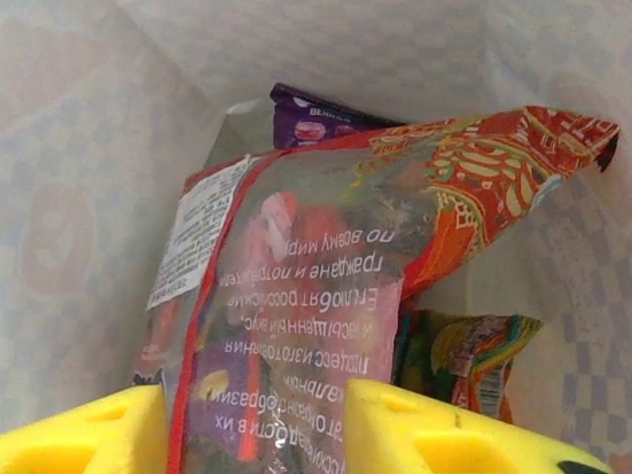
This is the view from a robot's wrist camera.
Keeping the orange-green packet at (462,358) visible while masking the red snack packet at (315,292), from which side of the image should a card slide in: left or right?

left

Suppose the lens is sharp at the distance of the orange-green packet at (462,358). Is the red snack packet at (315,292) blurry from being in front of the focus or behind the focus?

in front of the focus

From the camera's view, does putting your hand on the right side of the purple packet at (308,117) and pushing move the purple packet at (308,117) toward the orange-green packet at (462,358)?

no

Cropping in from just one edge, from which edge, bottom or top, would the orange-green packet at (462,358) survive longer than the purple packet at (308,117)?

top

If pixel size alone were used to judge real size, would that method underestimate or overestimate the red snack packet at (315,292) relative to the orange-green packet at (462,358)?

overestimate

